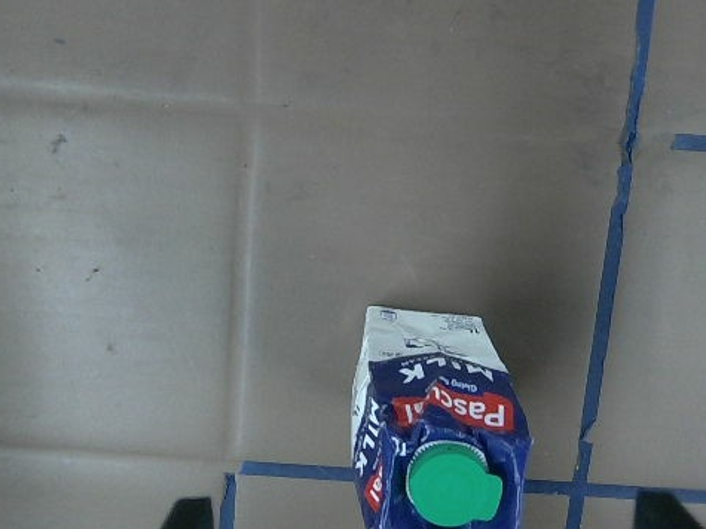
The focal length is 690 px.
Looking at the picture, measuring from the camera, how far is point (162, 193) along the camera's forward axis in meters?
0.436

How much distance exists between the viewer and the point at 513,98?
1.381 feet

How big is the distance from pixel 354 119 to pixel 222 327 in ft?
0.522

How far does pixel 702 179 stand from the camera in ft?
1.404

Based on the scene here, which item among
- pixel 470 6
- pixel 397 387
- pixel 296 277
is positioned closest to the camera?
pixel 397 387

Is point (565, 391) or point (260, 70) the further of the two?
point (565, 391)

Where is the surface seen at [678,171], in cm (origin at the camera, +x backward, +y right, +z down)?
(-42.7, 20.6, -5.9)

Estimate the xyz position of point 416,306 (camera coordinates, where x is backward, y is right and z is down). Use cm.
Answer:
(-44.7, 4.2, 2.8)

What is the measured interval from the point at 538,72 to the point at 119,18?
25.7cm

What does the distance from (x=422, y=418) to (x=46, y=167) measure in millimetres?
298

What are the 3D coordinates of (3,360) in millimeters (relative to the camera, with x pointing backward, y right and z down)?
(-459, -229, 63)

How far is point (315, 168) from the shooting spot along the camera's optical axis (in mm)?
432

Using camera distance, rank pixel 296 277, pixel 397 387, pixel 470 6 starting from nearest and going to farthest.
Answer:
pixel 397 387
pixel 470 6
pixel 296 277

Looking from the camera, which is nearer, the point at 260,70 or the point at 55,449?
the point at 260,70

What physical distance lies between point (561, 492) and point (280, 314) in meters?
0.228

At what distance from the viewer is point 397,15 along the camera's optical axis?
1.356 ft

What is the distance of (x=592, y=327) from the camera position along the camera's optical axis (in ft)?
1.467

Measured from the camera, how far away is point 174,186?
43.5cm

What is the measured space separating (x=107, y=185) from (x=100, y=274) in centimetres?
5.8

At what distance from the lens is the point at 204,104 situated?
1.396ft

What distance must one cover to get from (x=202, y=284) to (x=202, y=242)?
0.089 feet

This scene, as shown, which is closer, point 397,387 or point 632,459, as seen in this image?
point 397,387

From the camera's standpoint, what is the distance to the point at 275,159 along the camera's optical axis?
43.1 cm
